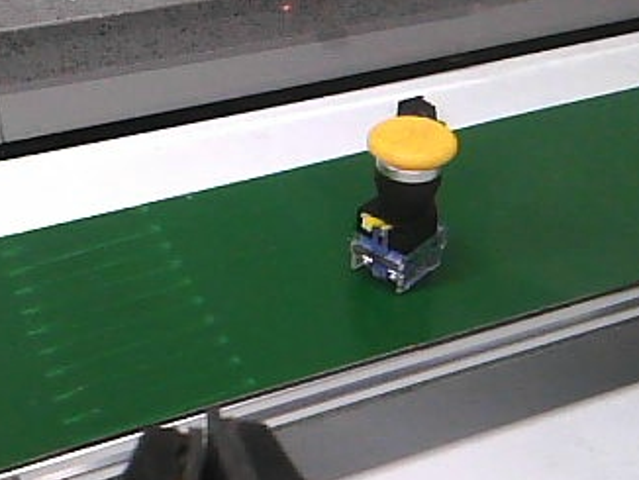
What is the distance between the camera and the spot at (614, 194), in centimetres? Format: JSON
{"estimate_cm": 53.2}
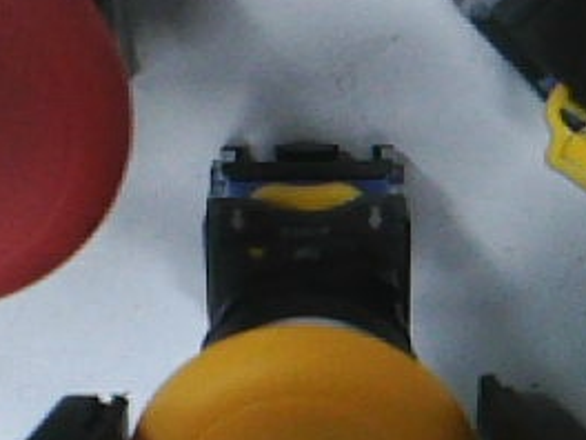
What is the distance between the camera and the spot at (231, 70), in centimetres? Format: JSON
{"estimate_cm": 17.7}
